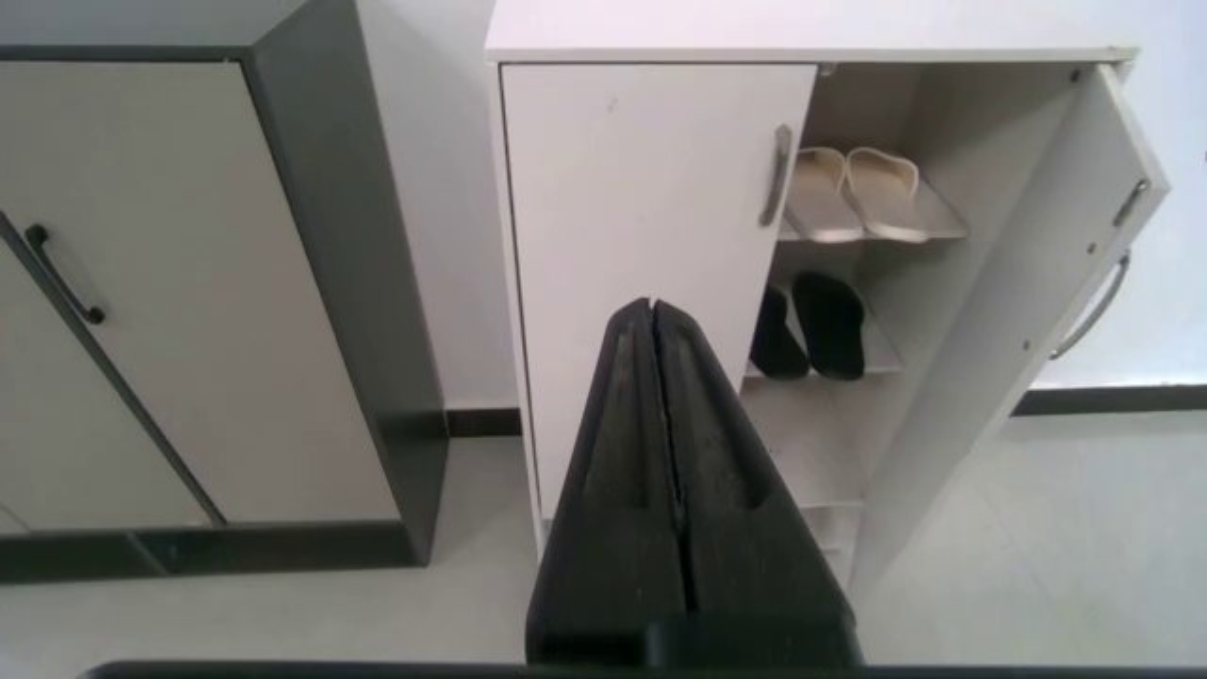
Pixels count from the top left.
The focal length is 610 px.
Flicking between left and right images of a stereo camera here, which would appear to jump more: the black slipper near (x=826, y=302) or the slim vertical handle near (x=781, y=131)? the slim vertical handle
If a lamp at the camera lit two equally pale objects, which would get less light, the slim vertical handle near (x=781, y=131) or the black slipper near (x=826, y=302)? the black slipper
